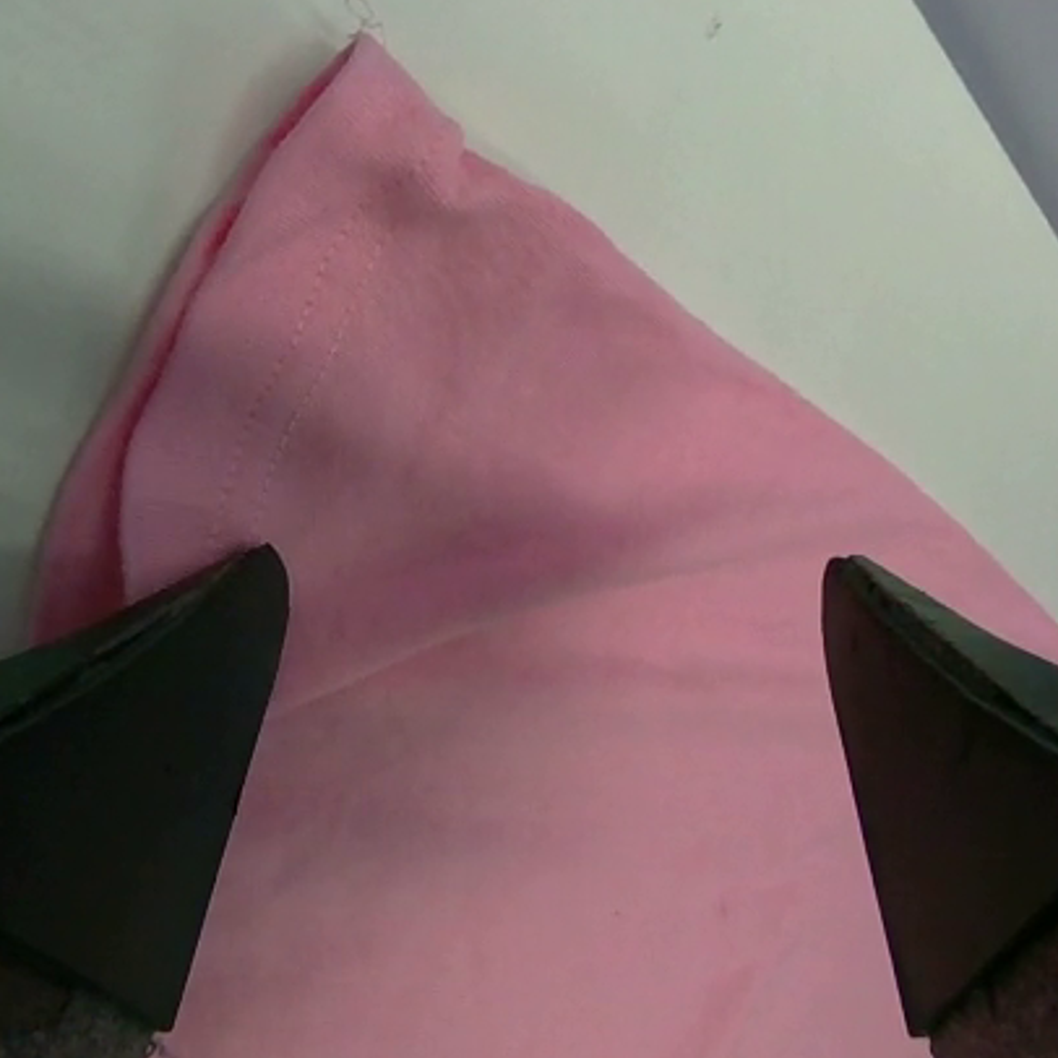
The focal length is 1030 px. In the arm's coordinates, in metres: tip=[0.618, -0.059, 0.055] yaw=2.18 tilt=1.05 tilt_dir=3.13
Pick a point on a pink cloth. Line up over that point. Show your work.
Pink cloth: pixel (548, 829)
Going straight down, the gripper lands at: (437, 542)
Gap right in the picture ~ 0.028 m
Gap up in the picture ~ -0.061 m
Picture right, in the arm's axes = (cos(yaw), sin(yaw)) = (cos(2.18), sin(2.18)) = (-0.572, 0.820)
Picture up, in the arm's axes = (-sin(yaw), cos(yaw)) = (-0.820, -0.572)
Move = gap right * picture right + gap up * picture up = 0.028 * (-0.572, 0.820) + (-0.061) * (-0.820, -0.572) = (0.034, 0.058) m
Goal = tip + move = (0.618, -0.059) + (0.034, 0.058) = (0.652, -0.001) m
Distance to move = sqrt(0.034**2 + 0.058**2) = 0.067 m
Lined up before moving (within 0.02 m)? 0.067 >= 0.02, so no
